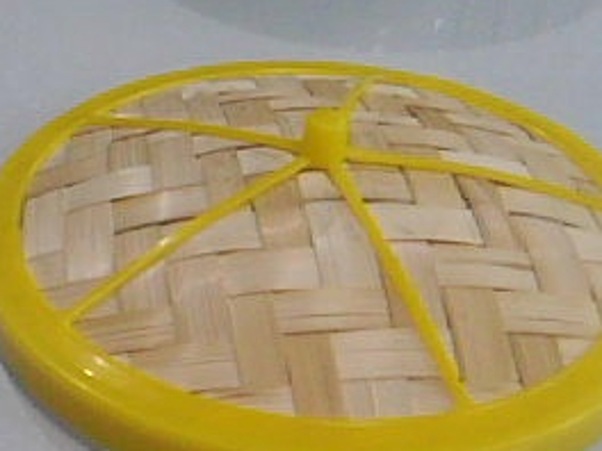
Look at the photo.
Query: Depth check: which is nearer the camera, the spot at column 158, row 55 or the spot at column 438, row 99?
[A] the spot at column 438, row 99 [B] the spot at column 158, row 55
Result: A
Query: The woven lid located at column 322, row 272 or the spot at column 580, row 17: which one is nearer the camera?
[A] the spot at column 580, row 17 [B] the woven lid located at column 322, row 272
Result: B
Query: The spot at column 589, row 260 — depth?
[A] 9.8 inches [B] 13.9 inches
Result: B
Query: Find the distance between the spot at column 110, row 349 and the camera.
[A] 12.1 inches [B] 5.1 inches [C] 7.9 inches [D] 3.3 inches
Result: A
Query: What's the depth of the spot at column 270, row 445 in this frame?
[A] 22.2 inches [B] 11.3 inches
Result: B
